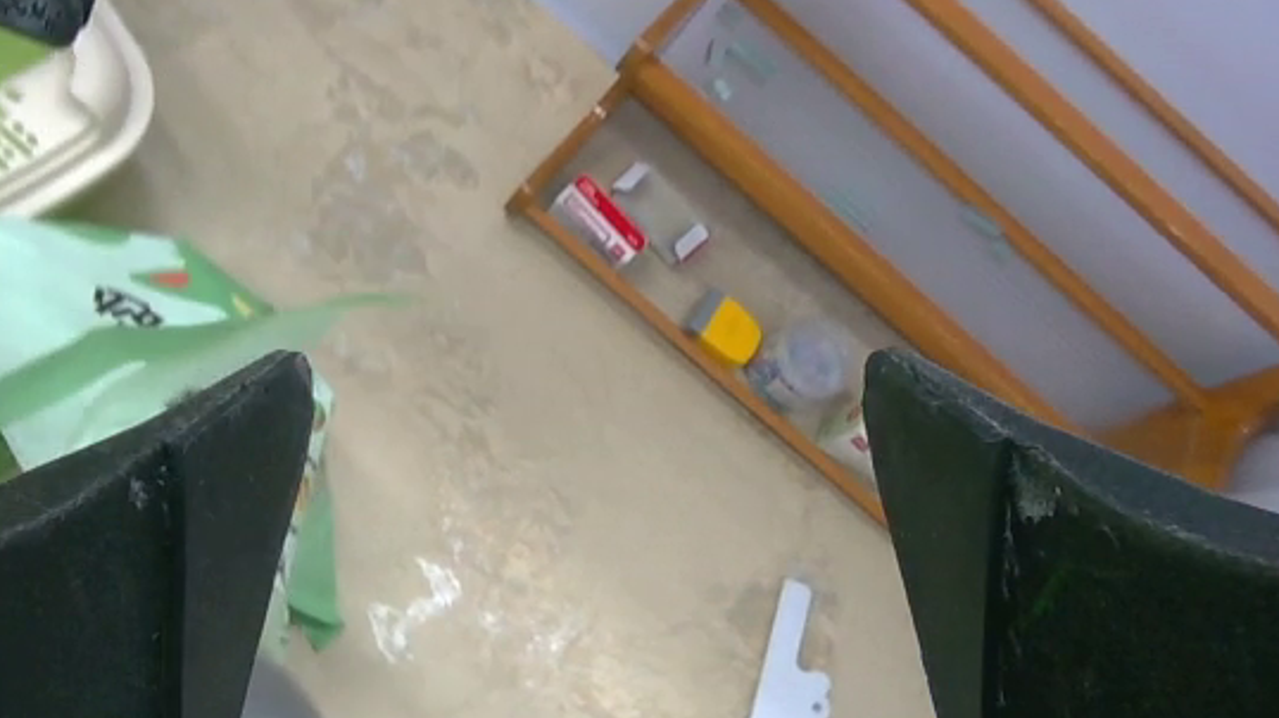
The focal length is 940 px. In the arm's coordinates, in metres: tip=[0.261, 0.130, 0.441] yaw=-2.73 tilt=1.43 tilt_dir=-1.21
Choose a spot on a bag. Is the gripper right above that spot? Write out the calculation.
Bag: pixel (136, 307)
Going straight down, the gripper lands at: (287, 675)
Error right in the image ≈ -0.097 m
Error up in the image ≈ 0.113 m
Image right, in the arm's axes = (cos(yaw), sin(yaw)) = (cos(-2.73), sin(-2.73)) = (-0.916, -0.400)
Image up, in the arm's axes = (-sin(yaw), cos(yaw)) = (0.400, -0.916)
Move = error right × image right + error up × image up = -0.097 × (-0.916, -0.400) + 0.113 × (0.400, -0.916) = (0.134, -0.065) m
New position = tip + move = (0.261, 0.130) + (0.134, -0.065) = (0.395, 0.065) m
Distance to move = √(0.134² + (-0.065)²) = 0.149 m
Lined up (within 0.02 m)? 0.149 ≥ 0.02, so no
